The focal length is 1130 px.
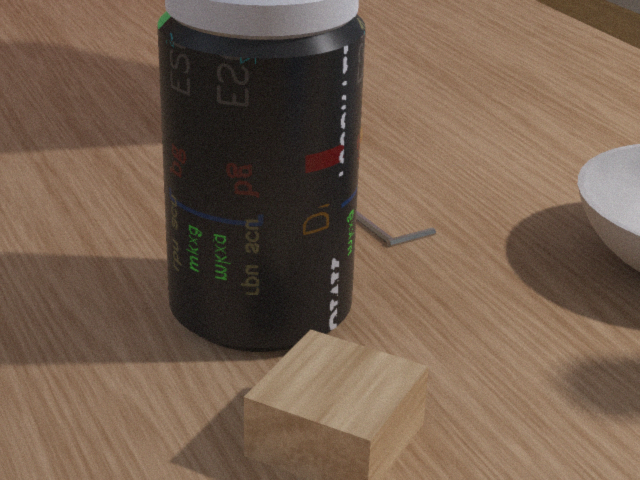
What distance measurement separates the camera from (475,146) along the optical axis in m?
0.65

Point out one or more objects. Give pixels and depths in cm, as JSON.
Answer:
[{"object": "hex key", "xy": [397, 239], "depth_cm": 54.5}]

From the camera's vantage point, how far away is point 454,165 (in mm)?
629

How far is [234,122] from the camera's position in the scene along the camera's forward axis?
16.12 inches

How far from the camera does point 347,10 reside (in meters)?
0.41

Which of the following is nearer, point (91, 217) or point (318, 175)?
point (318, 175)

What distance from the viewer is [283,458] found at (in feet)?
1.30

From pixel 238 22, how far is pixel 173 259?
0.11 m

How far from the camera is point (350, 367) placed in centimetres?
41.0

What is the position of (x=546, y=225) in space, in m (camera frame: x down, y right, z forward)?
(-0.007, 0.114, 0.569)

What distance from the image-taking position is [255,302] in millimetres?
445

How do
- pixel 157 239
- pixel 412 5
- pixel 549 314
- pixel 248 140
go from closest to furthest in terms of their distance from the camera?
pixel 248 140 → pixel 549 314 → pixel 157 239 → pixel 412 5

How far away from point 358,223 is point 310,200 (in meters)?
0.14

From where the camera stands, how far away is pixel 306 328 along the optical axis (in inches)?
17.99

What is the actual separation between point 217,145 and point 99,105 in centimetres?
29.6

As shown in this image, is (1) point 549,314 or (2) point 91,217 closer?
(1) point 549,314

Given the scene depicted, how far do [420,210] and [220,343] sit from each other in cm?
16.2

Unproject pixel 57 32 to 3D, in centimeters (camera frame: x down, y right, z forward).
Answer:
(-14.8, -18.7, 81.0)
